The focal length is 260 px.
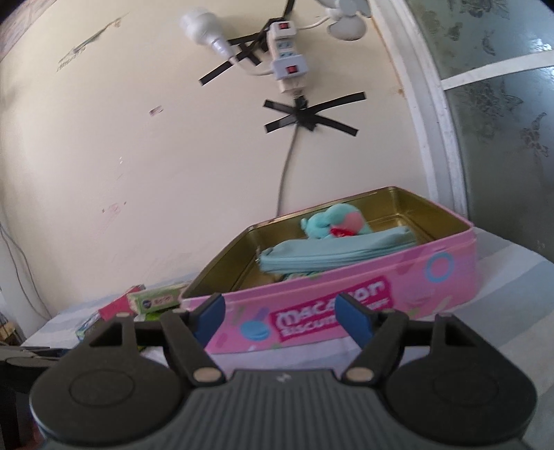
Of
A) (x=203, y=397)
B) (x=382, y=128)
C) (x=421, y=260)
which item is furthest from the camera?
(x=382, y=128)

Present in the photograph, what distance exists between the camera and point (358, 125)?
50.4cm

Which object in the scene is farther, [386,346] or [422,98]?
[422,98]

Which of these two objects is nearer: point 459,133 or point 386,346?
point 386,346

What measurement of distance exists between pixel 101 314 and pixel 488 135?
29.66 inches

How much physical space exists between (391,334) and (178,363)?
65 mm

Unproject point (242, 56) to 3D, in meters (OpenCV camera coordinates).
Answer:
(-0.087, -0.392, 0.445)

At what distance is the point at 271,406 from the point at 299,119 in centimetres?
53.1

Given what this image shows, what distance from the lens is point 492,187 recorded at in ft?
1.227

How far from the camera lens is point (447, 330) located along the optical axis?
0.245 ft

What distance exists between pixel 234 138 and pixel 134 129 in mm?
243

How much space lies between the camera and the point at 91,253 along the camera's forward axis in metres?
0.556

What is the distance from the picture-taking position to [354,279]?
20.0cm

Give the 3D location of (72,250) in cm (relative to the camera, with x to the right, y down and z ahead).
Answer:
(-59.8, 3.0, 55.0)

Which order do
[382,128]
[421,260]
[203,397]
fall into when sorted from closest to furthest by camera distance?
1. [203,397]
2. [421,260]
3. [382,128]

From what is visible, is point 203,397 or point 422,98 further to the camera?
point 422,98

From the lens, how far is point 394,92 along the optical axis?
1.574 ft

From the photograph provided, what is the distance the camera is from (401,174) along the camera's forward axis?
539 mm

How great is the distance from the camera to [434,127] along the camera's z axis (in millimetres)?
462

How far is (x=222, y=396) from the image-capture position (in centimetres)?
5.0

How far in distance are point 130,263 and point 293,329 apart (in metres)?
0.526

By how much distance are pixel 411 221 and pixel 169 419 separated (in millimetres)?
437

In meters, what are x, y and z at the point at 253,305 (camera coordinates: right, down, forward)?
(-0.026, 0.057, 0.221)
